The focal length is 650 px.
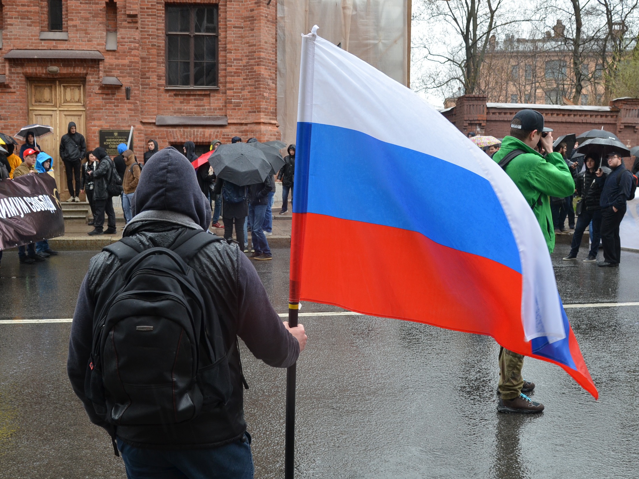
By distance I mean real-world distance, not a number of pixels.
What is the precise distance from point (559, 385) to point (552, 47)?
3429 cm

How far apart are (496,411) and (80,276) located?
7.15m

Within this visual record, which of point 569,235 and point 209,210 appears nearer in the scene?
point 209,210

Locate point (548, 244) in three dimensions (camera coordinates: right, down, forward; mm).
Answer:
(1695, 40, 4806)

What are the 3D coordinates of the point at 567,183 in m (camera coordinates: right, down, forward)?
(1.70, -0.38, 4.46)

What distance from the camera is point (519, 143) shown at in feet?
15.2

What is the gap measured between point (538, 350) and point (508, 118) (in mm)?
21882

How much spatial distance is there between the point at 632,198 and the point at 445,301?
9494 millimetres

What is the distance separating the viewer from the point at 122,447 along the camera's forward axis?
7.16 ft

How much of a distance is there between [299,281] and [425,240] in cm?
56

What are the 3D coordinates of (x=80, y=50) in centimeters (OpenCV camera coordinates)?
(-626, -495, 1712)

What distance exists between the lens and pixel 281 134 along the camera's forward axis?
18997 mm

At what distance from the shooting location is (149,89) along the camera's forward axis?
58.4 feet

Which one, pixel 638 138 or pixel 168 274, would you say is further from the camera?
pixel 638 138

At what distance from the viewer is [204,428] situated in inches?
83.5

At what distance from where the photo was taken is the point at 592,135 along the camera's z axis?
15843mm

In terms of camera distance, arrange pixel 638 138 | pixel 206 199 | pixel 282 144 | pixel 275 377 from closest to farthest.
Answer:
pixel 206 199 < pixel 275 377 < pixel 282 144 < pixel 638 138

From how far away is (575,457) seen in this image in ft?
13.0

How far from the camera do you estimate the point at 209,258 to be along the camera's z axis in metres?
2.14

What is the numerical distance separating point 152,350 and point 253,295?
0.46 m

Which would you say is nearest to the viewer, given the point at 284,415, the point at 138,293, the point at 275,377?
the point at 138,293

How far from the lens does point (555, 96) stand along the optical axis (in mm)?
52889

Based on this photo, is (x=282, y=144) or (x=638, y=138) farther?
(x=638, y=138)
